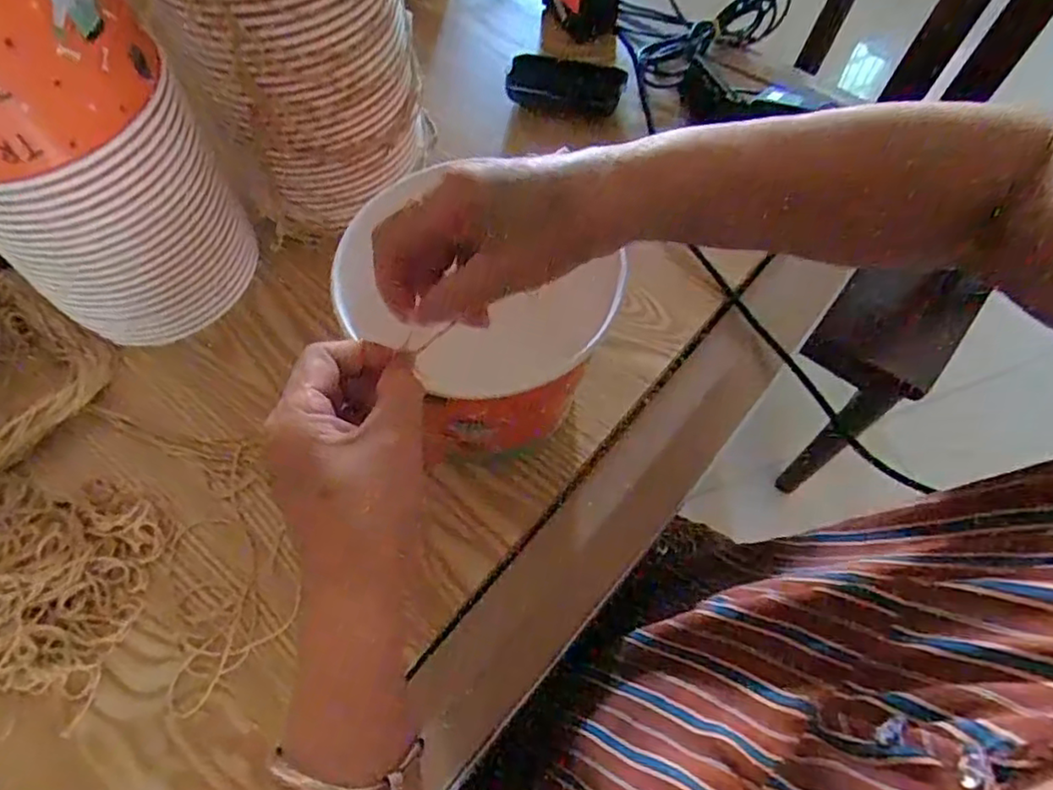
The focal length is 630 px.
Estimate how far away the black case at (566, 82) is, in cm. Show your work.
Edge pixels: (505, 78), (621, 97)
Physical size ≈ 11.3 cm
Size in the image = √((621 − 505)² + (97 − 78)²) = 118 px
Distance = focal length × physical size ÷ size in the image = 630 × 11.3 ÷ 118 = 60.3 cm
